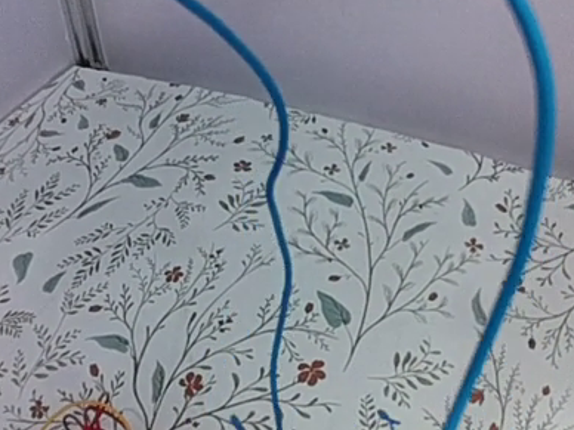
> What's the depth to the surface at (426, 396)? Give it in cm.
28.8 centimeters
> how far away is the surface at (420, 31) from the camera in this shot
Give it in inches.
18.0 inches
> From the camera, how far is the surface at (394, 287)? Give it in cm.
34.8 centimeters
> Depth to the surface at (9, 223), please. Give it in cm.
40.7 centimeters
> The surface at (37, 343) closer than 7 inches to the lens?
no
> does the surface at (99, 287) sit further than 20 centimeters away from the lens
yes
